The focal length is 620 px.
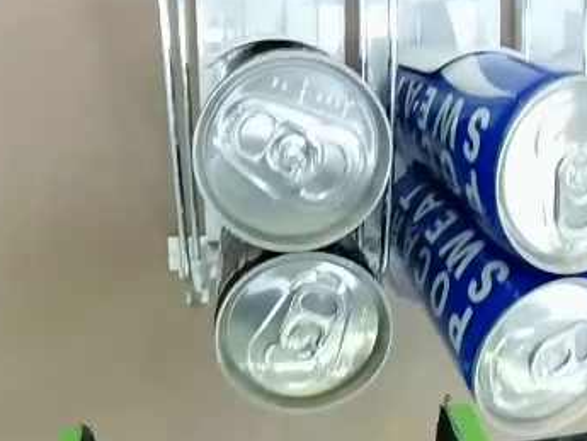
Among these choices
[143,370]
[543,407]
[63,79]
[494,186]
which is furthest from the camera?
[143,370]

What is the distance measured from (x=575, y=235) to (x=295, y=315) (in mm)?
82

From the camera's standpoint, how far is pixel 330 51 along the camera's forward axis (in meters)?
0.268

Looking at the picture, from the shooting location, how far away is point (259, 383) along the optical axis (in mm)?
182

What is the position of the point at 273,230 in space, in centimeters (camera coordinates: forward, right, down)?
(16.5, -0.5, 0.3)

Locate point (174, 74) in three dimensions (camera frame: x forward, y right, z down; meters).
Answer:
(0.271, -0.053, -0.067)

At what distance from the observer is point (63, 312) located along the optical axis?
304 millimetres

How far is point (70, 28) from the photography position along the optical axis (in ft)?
0.851

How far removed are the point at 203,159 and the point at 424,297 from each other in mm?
100

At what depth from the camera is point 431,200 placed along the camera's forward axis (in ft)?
0.793

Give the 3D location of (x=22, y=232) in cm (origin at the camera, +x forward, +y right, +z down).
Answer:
(28.9, -13.5, 0.5)

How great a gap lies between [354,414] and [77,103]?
224 millimetres

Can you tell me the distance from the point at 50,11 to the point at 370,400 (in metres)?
0.263

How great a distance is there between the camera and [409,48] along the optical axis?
0.866 feet

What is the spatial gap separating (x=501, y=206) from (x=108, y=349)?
0.233 metres

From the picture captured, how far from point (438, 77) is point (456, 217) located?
0.163 feet

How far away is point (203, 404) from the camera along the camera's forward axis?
1.079 ft

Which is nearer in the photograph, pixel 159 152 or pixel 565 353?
pixel 565 353

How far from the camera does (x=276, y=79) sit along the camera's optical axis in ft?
0.515

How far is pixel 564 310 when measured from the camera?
16.3 cm

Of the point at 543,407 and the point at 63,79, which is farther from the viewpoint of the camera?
the point at 63,79

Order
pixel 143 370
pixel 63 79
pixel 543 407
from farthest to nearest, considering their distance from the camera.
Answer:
pixel 143 370, pixel 63 79, pixel 543 407

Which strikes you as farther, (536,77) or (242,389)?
(242,389)
